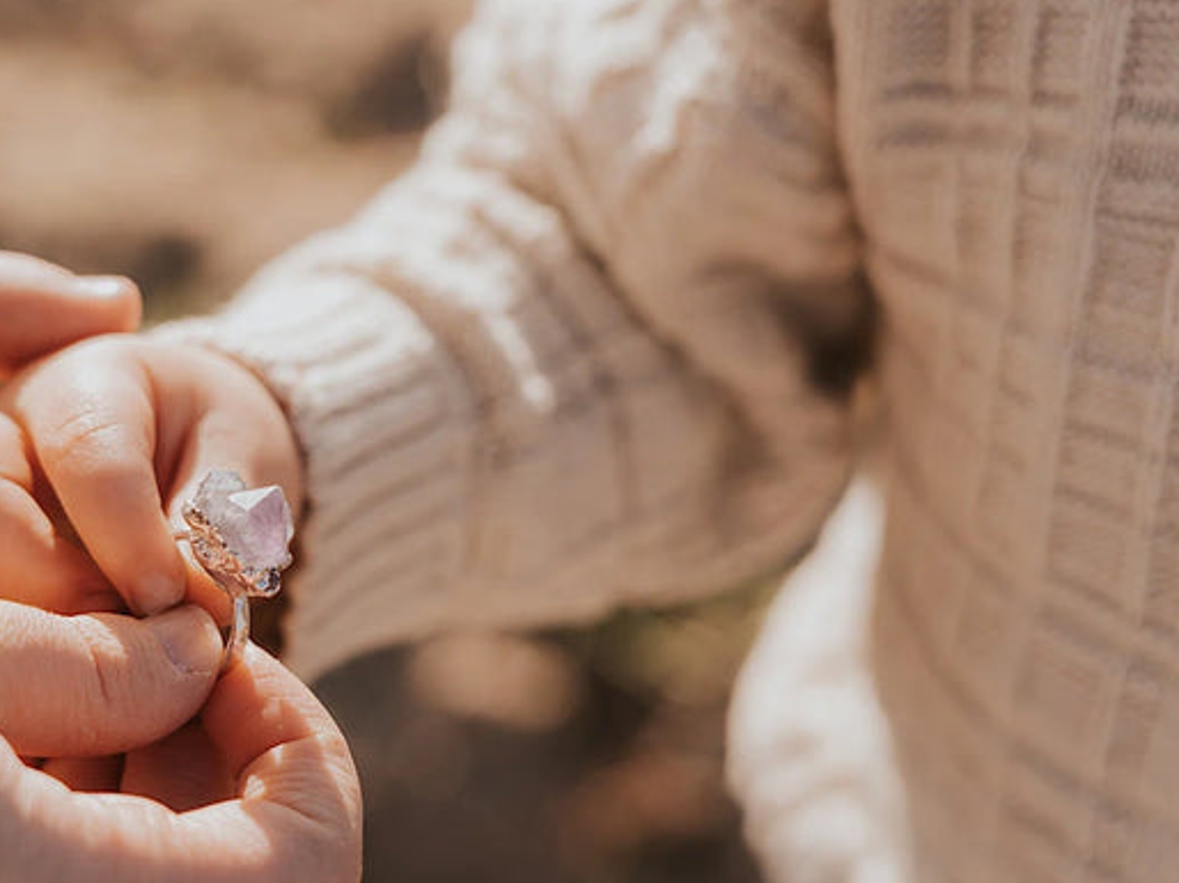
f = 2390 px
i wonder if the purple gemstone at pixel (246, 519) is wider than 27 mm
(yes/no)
No.
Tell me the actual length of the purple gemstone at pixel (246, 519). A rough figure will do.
Roughly 19 mm.
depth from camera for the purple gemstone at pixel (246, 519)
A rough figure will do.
Roughly 371 mm.
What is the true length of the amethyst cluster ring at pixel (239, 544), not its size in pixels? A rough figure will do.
Roughly 30 mm.
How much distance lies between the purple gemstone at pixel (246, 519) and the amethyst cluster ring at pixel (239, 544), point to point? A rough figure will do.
Roughly 4 mm.
